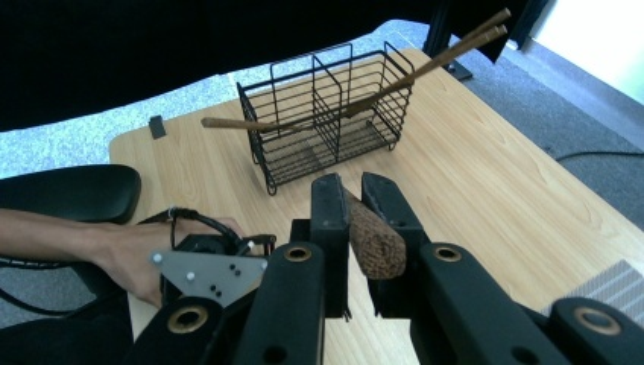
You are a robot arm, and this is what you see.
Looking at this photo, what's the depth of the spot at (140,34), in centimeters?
110.5 cm.
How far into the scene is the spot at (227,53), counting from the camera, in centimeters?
130.8 cm.
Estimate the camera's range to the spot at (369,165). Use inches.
19.2 in.
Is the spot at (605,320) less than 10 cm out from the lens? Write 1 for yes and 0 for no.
1
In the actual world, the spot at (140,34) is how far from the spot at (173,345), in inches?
51.8 in.
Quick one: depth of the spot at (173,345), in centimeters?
5.1 cm.
